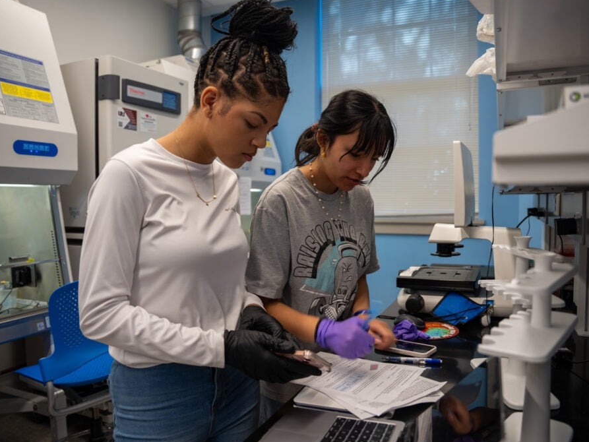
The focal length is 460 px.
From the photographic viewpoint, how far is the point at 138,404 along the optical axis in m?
0.84

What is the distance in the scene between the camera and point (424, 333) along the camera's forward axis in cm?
127

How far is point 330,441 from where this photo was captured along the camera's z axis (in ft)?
2.36

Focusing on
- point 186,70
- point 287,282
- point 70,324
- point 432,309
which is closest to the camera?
point 287,282

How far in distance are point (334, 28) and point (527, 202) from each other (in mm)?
1901

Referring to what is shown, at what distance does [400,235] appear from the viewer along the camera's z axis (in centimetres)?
332

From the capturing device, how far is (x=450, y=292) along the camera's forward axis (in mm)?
1533

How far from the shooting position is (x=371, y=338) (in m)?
0.93

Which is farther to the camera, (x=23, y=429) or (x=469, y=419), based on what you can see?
(x=23, y=429)

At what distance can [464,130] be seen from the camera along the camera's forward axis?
10.3 ft

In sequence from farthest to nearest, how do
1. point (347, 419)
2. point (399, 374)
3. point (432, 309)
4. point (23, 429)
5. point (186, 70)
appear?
point (186, 70) > point (23, 429) > point (432, 309) > point (399, 374) > point (347, 419)

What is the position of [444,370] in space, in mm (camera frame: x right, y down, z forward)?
(336, 334, 1014)

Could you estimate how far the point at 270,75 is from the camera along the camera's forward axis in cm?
90

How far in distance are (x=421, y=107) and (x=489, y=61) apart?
1.70 metres

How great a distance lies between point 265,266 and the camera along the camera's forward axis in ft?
3.54

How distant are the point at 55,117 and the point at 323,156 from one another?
1.44 meters

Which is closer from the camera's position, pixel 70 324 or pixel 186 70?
pixel 70 324

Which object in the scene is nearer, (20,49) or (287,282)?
(287,282)

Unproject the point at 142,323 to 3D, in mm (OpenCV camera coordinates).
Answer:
(-253, 171, 764)

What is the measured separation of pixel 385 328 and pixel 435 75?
266cm

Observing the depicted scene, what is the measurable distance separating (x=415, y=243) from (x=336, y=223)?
7.29 ft

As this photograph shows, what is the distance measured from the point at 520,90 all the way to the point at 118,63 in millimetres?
1915

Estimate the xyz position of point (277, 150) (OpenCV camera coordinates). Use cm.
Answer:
(-14, -56, 366)
